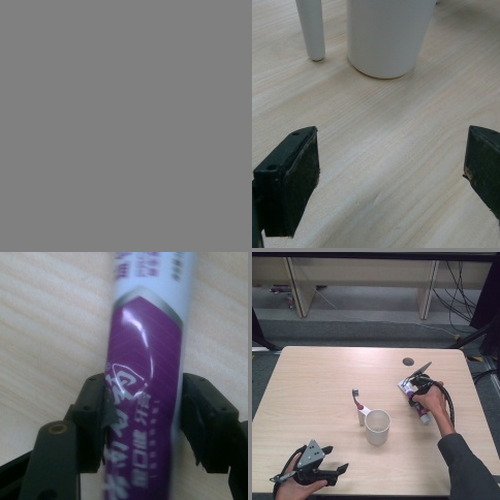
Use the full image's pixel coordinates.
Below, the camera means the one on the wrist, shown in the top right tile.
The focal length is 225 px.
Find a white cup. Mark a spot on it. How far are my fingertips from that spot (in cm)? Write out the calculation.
Where the fingertips would meet: at (394, 138), depth: about 11.4 cm
White cup: at (386, 35), depth: about 17.9 cm
Forward = object depth - fingertip depth = 17.9 - 11.4 = 6.5 cm
Right of the fingertips: about 0.0 cm
Down from the fingertips: about -7.8 cm
Distance = sqrt(forward^2 + right^2 + down^2) = sqrt(6.5^2 + 0.0^2 + (-7.8)^2) = 10.2 cm
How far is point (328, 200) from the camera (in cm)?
14.1
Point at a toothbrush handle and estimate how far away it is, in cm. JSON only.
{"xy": [311, 26], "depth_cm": 18.8}
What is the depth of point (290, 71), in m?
0.210
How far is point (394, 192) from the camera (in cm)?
14.9
